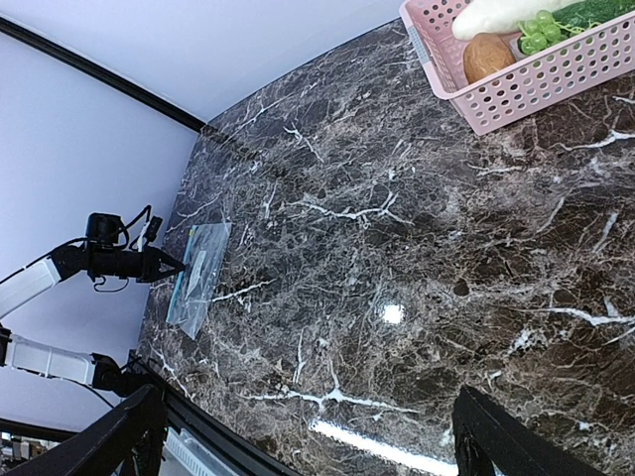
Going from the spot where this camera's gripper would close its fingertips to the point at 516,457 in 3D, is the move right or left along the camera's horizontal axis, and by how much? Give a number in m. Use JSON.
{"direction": "right", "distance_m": 0.048}

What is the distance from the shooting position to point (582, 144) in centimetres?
24.1

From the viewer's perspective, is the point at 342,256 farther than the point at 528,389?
Yes

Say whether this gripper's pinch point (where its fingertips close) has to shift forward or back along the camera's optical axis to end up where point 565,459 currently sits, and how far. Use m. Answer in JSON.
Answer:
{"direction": "back", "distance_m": 0.045}

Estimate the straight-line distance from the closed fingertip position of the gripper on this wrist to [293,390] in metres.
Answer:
0.332

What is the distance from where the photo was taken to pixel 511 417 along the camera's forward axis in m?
0.070

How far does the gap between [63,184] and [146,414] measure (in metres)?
0.918

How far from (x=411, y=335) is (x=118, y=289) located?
805 millimetres

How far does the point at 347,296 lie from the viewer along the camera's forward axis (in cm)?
38.9

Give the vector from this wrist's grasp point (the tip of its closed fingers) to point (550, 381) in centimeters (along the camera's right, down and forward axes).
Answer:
(19.4, 6.3, 11.6)

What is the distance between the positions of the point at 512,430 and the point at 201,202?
786 millimetres

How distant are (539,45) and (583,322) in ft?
0.889

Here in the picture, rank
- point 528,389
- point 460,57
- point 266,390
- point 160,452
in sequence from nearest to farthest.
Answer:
1. point 160,452
2. point 528,389
3. point 460,57
4. point 266,390

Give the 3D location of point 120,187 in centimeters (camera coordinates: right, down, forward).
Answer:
(-53.3, -14.4, 86.0)

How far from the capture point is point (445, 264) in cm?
31.6

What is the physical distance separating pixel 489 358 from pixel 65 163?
1.002m

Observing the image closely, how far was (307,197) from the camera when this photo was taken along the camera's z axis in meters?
0.501

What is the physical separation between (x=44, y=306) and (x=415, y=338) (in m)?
0.868

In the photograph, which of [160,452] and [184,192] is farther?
[184,192]

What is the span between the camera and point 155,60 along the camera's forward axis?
755 mm

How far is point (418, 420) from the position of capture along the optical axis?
277mm

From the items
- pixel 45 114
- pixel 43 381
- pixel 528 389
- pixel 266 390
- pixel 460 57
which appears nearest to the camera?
pixel 528 389

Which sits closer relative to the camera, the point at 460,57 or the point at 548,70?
the point at 548,70

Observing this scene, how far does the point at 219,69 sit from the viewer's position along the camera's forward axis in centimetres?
76.2

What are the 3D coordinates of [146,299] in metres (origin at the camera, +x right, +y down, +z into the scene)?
(-0.461, 0.174, 0.883)

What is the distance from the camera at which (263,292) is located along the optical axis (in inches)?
19.69

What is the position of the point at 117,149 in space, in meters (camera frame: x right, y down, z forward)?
(-0.551, -0.259, 0.855)
